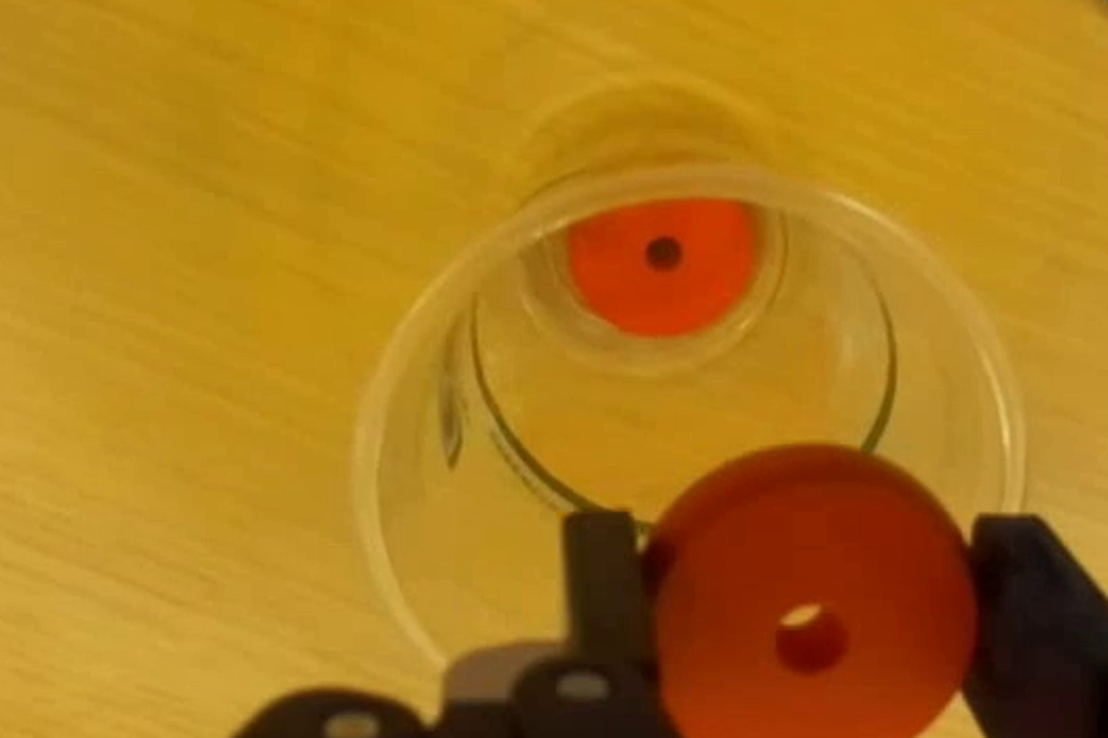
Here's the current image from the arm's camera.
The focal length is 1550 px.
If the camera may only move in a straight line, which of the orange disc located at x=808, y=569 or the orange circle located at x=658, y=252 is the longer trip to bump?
the orange circle
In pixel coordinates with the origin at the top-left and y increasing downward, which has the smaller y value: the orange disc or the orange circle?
the orange circle
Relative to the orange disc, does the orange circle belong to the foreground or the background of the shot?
the background
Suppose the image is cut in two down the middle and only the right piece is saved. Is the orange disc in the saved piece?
yes
